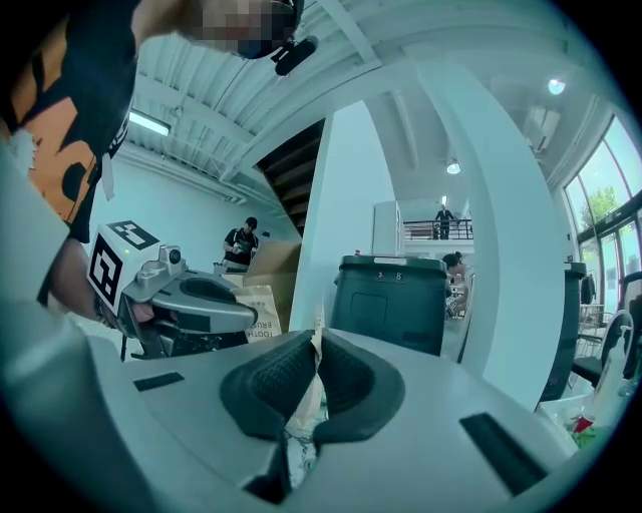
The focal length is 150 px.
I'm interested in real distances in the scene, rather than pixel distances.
Going straight from pixel [317, 243] to pixel [418, 160] covers five hundred fifty-nine centimetres.
Pixel [273, 195] and pixel [309, 206] sit about two hundred forty-four centimetres from each other.
From where the picture was taken, pixel [273, 195] is about three hundred two centimetres away.
Pixel [425, 305] has a depth from the camera of fifty-four centimetres.
